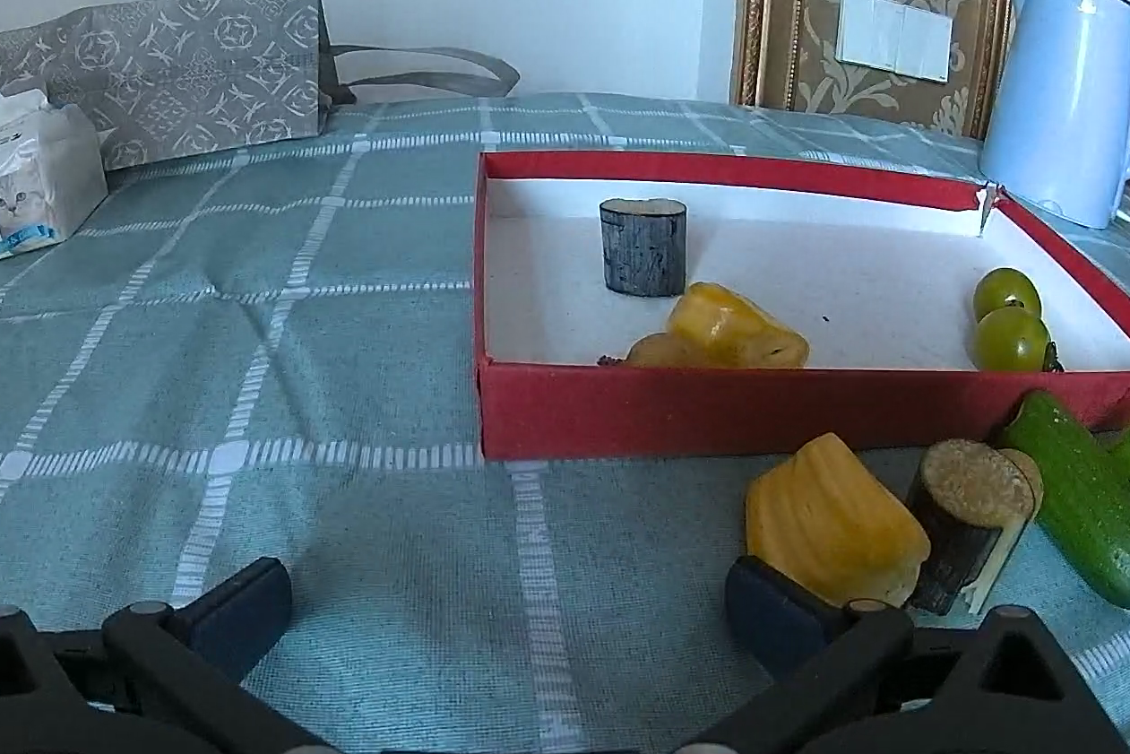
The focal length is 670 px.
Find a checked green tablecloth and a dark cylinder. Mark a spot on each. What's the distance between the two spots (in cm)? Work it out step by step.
Checked green tablecloth: pixel (159, 392), depth ≈ 21.5 cm
Dark cylinder: pixel (643, 246), depth ≈ 25.0 cm
Offset across the image ≈ 18.4 cm
Depth offset = 25.0 − 21.5 = 3.5 cm
Total distance = √(offset across the image² + depth offset²) = √(18.4² + 3.5²) = 18.7 cm
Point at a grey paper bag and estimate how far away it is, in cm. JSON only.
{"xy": [177, 69], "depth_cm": 39.9}
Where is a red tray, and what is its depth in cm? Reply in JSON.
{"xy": [697, 428], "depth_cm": 18.4}
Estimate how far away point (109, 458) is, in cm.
18.8
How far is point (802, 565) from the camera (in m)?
0.141
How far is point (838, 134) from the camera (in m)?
0.538
